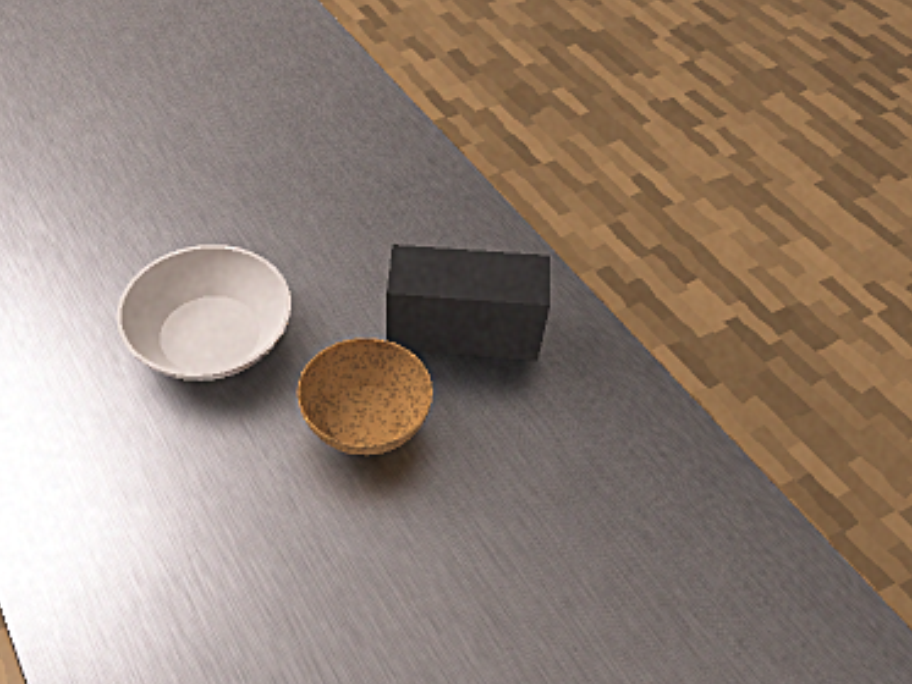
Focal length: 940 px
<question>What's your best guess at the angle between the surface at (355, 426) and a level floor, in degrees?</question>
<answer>0</answer>
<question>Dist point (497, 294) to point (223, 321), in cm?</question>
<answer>23.8</answer>
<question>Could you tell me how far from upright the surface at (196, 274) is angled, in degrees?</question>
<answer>40</answer>
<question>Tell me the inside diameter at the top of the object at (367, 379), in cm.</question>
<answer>9.9</answer>
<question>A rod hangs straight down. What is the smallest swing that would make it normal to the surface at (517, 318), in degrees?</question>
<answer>90</answer>
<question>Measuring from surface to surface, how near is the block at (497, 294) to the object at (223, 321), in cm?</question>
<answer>7.9</answer>
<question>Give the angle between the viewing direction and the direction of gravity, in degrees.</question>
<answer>39</answer>
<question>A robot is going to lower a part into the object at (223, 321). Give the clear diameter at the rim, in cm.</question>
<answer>13.6</answer>
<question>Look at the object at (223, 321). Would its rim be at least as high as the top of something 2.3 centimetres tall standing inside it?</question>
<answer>yes</answer>
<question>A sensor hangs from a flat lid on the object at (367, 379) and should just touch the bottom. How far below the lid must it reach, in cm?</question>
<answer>3.6</answer>
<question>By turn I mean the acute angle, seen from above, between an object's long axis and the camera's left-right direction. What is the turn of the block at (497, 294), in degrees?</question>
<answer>3</answer>
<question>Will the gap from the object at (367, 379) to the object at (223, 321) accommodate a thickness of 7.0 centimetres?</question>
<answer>no</answer>
